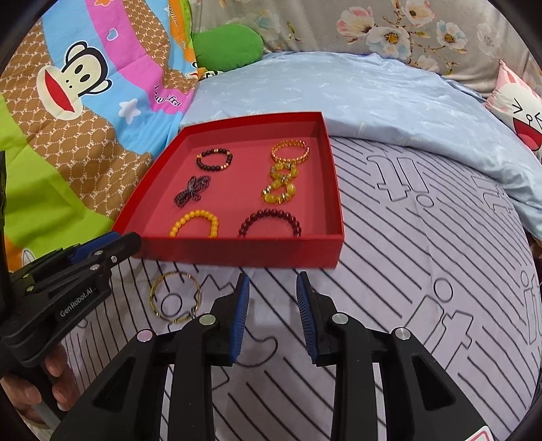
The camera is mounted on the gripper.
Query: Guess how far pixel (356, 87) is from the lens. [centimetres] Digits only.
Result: 39.7
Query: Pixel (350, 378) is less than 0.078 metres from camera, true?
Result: Yes.
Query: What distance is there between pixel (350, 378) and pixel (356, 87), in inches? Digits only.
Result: 21.8
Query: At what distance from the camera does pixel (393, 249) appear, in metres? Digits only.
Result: 0.182
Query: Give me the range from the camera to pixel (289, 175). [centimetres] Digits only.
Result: 25.3
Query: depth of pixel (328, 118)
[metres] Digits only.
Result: 0.297
